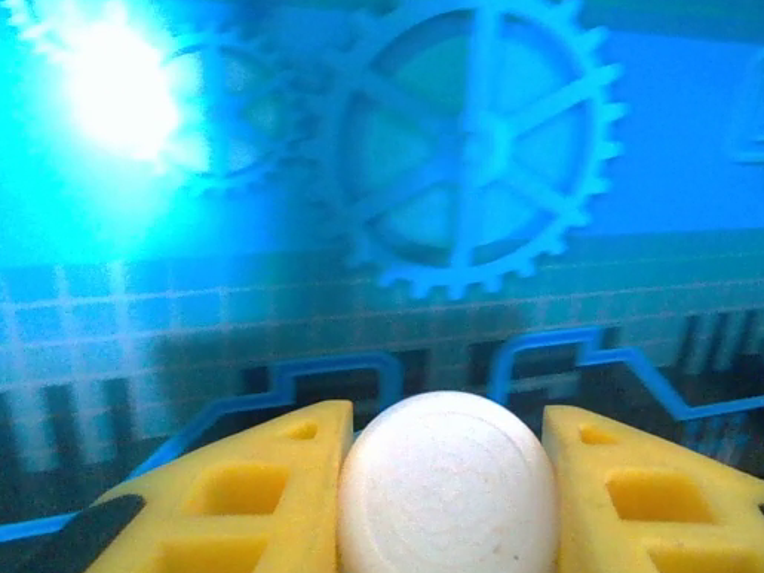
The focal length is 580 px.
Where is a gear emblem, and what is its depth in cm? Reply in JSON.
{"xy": [460, 149], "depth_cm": 48.4}
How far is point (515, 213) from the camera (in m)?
0.526
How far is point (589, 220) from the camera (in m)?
0.554
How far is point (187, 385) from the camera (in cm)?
49.3
